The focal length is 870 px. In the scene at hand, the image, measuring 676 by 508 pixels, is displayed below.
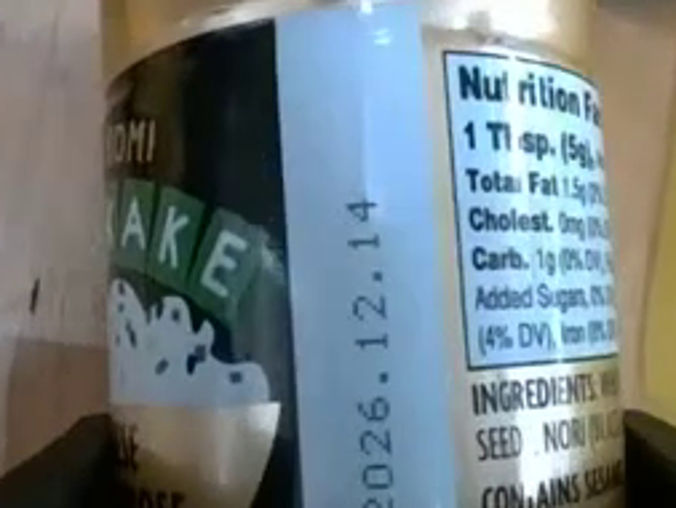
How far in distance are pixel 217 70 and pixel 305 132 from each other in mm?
11

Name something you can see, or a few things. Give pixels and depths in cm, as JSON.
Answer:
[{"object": "gold-lidded jar", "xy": [346, 322], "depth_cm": 7.5}]

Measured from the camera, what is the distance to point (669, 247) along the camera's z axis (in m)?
0.141

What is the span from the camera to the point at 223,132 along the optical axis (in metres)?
0.080

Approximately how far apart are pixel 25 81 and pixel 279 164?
2.09 inches

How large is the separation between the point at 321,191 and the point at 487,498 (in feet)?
0.099

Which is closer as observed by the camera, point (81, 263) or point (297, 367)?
point (297, 367)

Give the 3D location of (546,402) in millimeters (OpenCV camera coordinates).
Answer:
(19, 13, 79)

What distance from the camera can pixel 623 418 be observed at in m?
0.098

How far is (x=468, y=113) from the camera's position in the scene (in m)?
0.079

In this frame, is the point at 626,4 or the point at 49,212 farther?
the point at 626,4

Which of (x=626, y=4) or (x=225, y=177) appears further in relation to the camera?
(x=626, y=4)

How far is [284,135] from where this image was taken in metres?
0.078

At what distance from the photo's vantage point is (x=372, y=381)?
74 millimetres

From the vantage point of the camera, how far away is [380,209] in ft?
0.249

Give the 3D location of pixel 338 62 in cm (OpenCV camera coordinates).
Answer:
(0.0, -1.7, 7.7)

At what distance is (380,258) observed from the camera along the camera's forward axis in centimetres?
7.5

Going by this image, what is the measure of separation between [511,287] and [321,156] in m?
0.020
